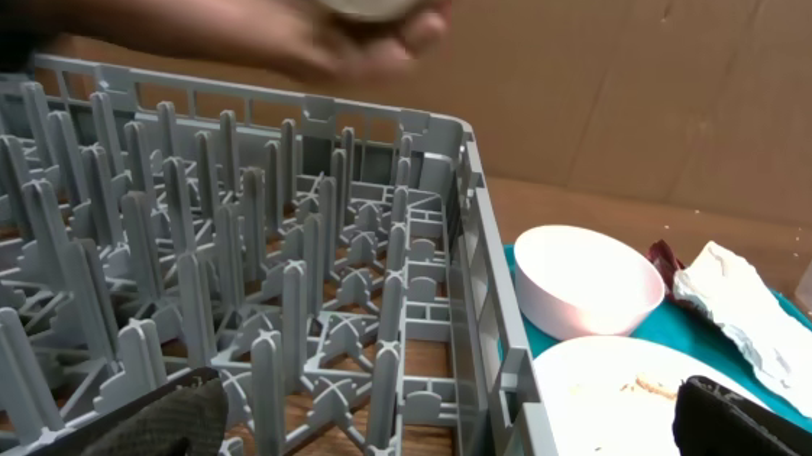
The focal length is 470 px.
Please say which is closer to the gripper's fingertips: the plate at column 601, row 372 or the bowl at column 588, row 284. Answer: plate
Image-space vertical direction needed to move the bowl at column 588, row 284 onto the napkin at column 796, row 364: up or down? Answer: down
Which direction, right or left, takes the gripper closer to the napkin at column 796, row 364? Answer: right
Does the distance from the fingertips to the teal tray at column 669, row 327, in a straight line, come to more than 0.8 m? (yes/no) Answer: No.
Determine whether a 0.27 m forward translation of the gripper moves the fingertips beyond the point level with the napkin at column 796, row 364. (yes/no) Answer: Yes.
